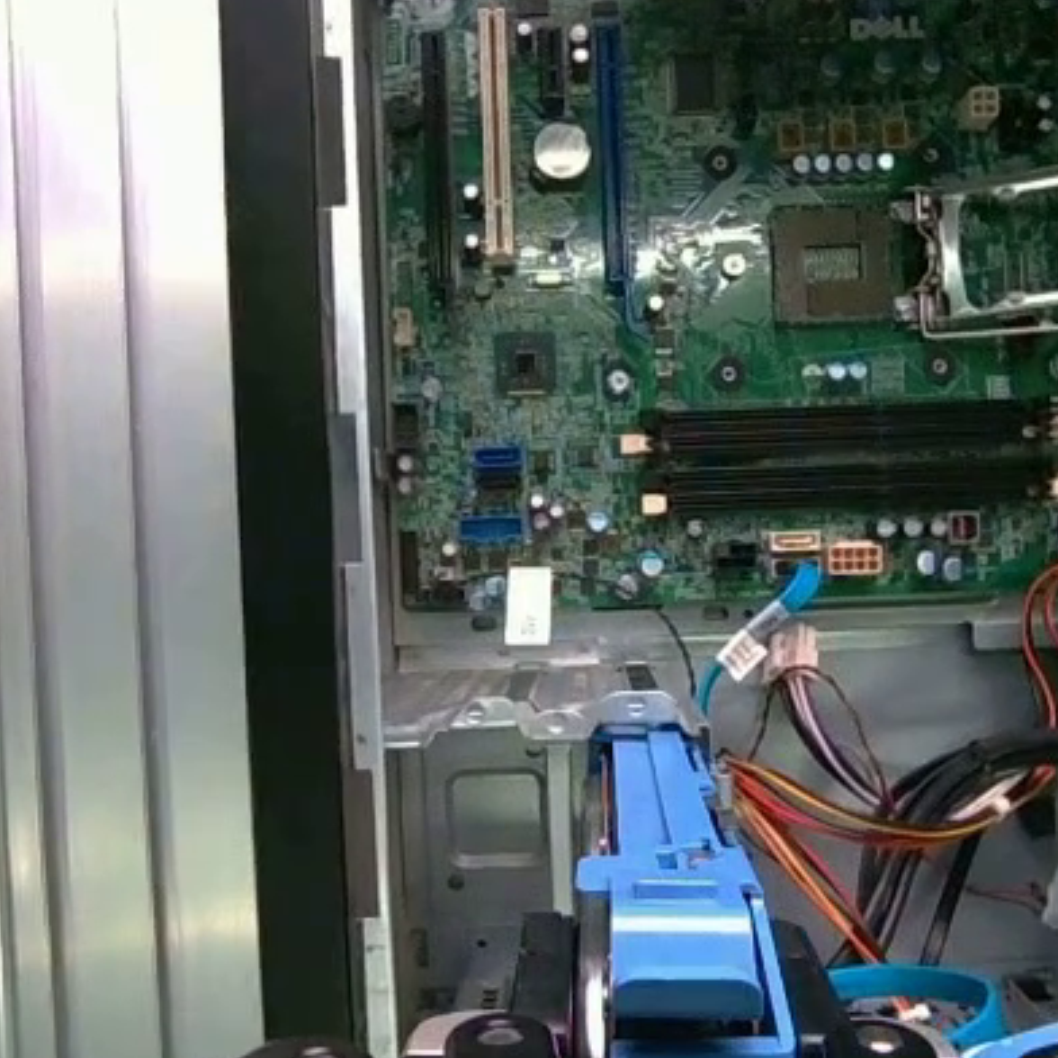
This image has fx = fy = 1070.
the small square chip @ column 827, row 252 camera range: 37.9 cm.
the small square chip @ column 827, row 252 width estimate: 4.2 cm.
